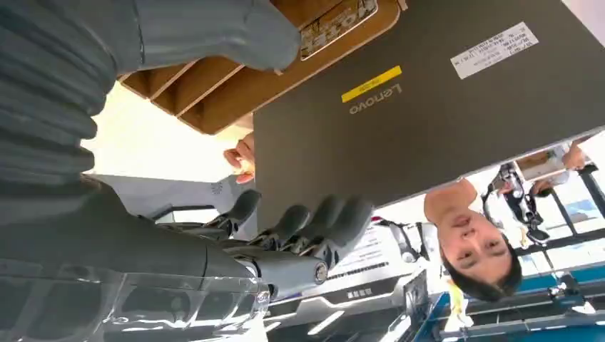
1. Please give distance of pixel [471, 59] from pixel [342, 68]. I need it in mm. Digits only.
144
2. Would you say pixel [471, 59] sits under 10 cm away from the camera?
no
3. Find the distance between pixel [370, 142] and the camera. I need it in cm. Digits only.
31.8
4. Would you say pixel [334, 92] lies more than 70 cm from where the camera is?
no
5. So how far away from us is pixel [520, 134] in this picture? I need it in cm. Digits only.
24.0
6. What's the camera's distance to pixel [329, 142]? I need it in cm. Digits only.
34.9
